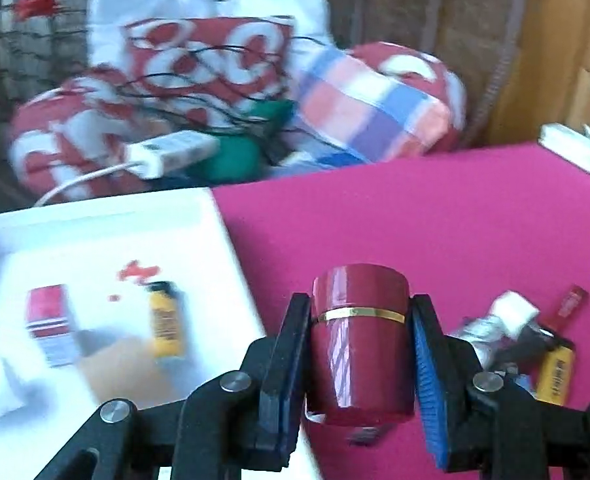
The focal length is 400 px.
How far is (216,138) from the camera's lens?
556 mm

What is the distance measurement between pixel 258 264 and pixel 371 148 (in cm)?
30.0

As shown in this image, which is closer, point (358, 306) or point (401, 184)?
point (358, 306)

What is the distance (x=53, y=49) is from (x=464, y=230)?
795 millimetres

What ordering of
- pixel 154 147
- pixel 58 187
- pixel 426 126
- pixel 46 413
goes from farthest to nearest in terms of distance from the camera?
pixel 426 126, pixel 154 147, pixel 58 187, pixel 46 413

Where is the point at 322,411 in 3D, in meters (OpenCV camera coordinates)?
(0.006, 0.041, 0.091)

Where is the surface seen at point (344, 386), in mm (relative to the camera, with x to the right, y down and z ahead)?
(11, 35, 90)

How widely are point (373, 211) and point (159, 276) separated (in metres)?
0.238

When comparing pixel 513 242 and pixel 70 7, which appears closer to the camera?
pixel 513 242

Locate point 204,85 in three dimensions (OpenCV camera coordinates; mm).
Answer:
(-190, -305, 758)

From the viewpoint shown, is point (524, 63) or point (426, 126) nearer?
point (426, 126)

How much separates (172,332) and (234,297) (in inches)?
2.08

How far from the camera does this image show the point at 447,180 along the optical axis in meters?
0.501

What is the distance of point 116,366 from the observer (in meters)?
0.206

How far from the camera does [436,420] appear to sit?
0.073 m

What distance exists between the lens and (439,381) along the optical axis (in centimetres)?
7.8

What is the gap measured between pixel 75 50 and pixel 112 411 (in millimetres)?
868

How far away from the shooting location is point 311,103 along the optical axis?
2.310ft

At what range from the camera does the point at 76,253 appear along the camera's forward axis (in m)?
0.350

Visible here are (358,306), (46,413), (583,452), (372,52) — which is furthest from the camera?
(372,52)

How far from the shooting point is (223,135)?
0.573 meters

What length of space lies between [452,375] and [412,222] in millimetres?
360

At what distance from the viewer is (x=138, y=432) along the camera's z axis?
72 millimetres
